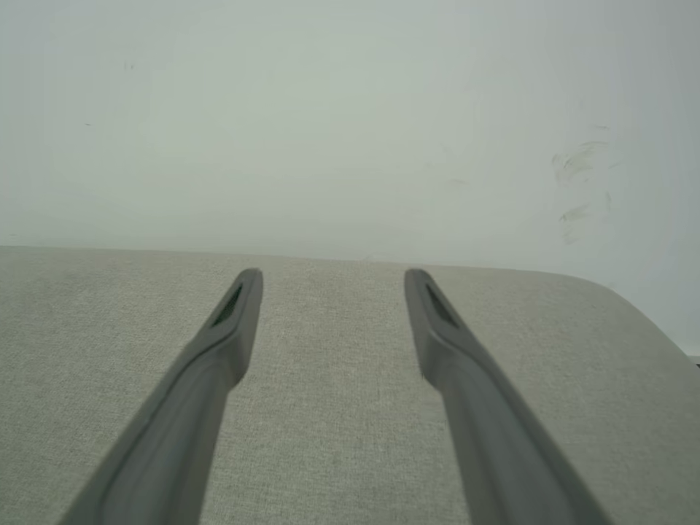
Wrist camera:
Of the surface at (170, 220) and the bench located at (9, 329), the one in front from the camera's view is the bench located at (9, 329).
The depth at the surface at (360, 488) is 9.0 in.
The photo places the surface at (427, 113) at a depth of 22.6 in.
